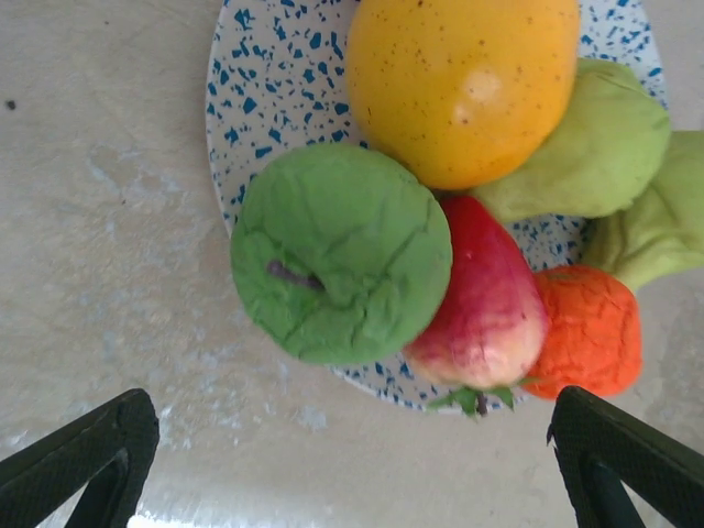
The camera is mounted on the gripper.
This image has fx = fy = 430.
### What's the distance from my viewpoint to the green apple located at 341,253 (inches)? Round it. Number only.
4

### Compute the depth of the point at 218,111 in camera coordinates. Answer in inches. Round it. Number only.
6

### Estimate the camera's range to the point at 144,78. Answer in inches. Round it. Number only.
6

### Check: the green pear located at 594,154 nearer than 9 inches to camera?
yes

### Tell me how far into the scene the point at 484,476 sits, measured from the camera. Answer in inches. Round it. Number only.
9

